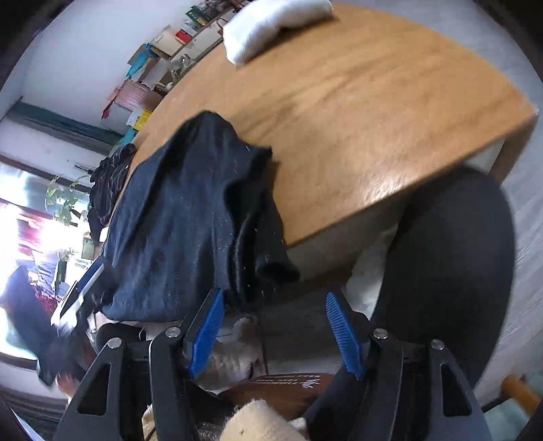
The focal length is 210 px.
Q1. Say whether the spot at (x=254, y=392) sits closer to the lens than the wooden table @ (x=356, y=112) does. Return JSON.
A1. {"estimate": false}

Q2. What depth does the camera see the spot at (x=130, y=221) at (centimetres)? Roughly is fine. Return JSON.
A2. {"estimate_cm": 25}

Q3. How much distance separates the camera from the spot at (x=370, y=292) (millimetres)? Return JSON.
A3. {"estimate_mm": 210}

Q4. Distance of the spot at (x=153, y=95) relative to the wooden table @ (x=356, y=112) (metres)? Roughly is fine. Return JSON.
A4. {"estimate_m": 2.71}

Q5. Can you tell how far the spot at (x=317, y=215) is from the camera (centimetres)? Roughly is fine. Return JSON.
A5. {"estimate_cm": 13}

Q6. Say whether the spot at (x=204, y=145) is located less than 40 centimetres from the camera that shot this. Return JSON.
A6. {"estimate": true}

